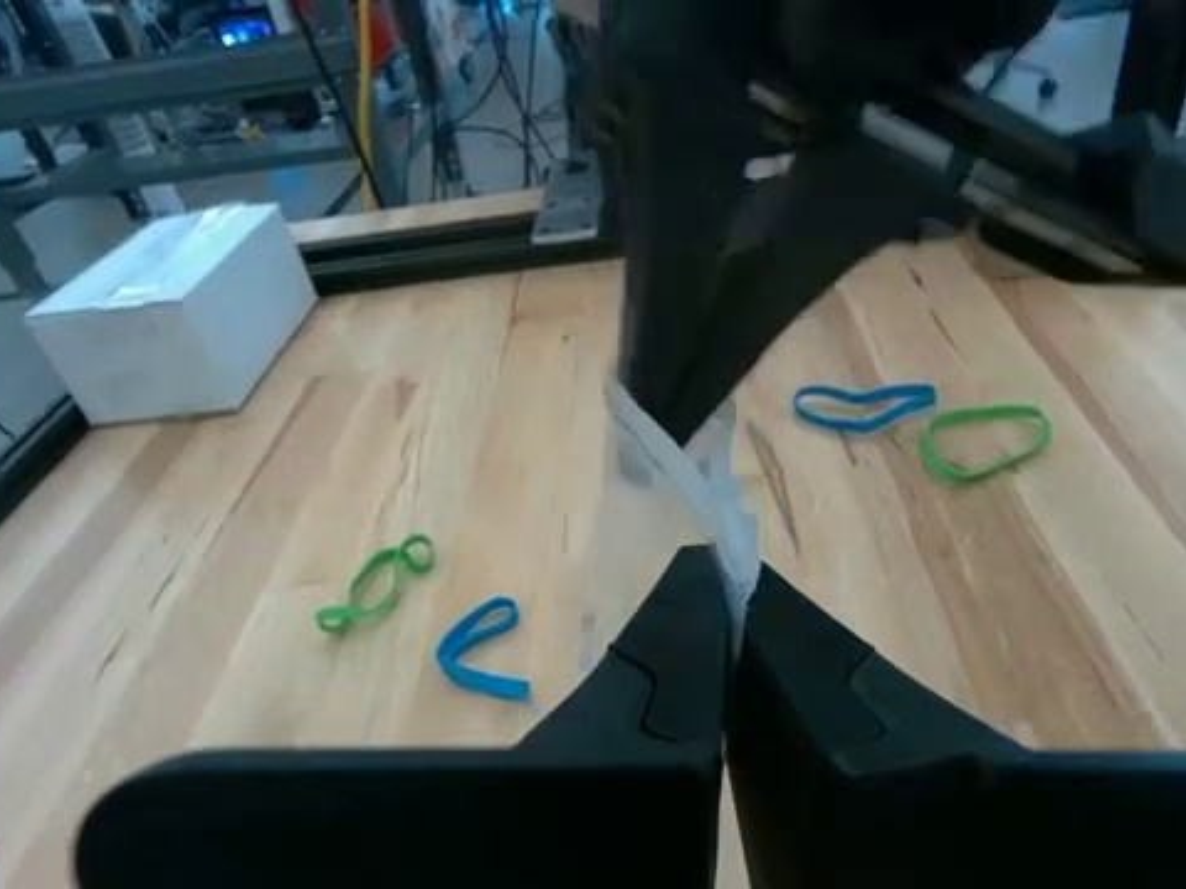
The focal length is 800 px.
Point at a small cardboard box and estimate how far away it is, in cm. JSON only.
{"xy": [161, 332], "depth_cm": 47.1}
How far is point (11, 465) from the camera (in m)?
0.460
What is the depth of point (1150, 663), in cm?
28.0
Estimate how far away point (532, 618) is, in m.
0.337
